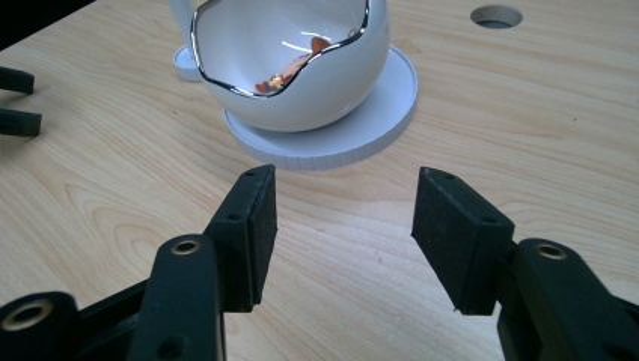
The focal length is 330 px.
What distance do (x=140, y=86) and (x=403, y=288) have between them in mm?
327

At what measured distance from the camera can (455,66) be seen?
297 millimetres

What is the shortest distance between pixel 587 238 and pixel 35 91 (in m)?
0.527

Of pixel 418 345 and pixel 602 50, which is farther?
pixel 602 50

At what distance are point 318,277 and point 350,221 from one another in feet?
0.138

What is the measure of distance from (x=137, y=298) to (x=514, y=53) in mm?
347

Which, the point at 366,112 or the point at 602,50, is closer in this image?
the point at 366,112

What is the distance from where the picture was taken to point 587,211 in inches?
7.83

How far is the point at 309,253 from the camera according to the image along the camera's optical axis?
0.677 feet

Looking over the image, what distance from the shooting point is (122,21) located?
0.446 m

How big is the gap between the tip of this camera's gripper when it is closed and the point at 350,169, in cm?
13.1

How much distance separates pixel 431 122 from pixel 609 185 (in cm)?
12.0

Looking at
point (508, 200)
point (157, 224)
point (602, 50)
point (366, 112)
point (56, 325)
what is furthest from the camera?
point (602, 50)

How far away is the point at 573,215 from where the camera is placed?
0.198m

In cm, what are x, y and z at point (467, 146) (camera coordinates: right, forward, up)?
(11.0, 24.0, 2.5)

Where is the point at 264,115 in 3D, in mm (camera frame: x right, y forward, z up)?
(-34, 208, 41)

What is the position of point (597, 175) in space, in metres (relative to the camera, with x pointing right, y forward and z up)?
(0.183, 0.213, 0.003)

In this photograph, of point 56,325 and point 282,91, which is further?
point 282,91

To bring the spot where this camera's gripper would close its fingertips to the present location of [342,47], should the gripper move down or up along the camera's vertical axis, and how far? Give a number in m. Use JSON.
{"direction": "up", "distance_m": 0.079}

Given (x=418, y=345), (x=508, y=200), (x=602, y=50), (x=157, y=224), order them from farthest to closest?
(x=602, y=50), (x=157, y=224), (x=508, y=200), (x=418, y=345)

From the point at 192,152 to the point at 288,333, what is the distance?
169mm

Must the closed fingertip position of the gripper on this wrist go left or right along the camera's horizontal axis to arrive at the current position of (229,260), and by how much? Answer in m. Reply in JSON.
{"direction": "left", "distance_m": 0.029}

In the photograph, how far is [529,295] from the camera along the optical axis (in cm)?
6.1

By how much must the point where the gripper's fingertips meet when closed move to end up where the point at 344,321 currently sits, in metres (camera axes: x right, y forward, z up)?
(0.005, 0.067, -0.071)

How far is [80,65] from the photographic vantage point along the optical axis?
0.390m

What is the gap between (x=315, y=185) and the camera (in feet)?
0.777

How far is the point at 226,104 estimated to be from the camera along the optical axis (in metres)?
0.215
